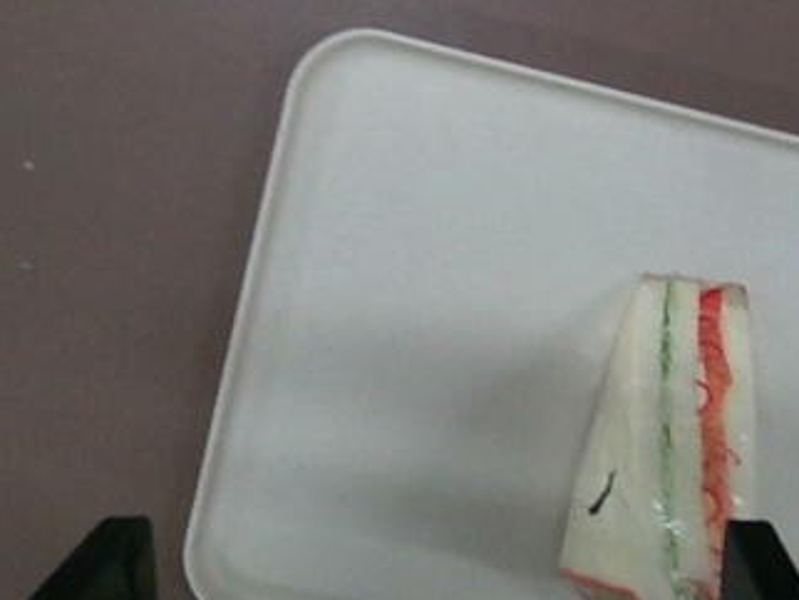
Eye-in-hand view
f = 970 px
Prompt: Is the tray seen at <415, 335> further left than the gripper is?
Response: yes

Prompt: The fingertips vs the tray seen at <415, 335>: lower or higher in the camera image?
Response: lower

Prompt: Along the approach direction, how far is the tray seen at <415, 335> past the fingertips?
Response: 25.5 cm

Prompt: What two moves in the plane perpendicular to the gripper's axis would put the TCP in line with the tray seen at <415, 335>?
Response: 3.1 cm to the left / 3.9 cm down

